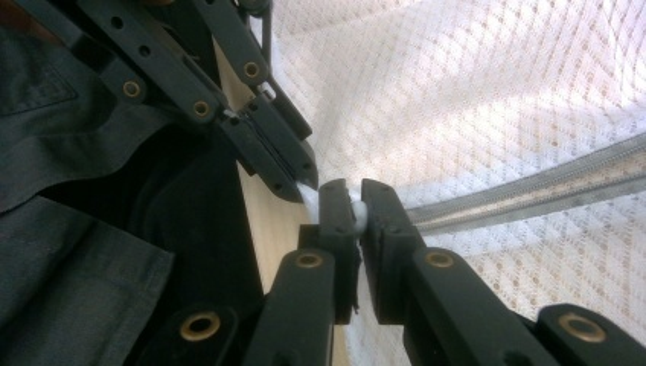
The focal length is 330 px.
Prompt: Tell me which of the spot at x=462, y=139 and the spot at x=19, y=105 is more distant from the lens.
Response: spot at x=19, y=105

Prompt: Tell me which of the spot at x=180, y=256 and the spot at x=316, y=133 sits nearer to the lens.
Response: spot at x=316, y=133

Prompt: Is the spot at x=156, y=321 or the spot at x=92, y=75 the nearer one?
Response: spot at x=156, y=321

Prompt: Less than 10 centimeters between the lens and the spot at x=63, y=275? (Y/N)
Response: N

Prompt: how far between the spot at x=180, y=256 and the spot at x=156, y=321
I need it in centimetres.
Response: 3.6

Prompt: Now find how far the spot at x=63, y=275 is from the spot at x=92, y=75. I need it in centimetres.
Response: 12.6

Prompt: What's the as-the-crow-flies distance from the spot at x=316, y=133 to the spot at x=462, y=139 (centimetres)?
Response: 6.3

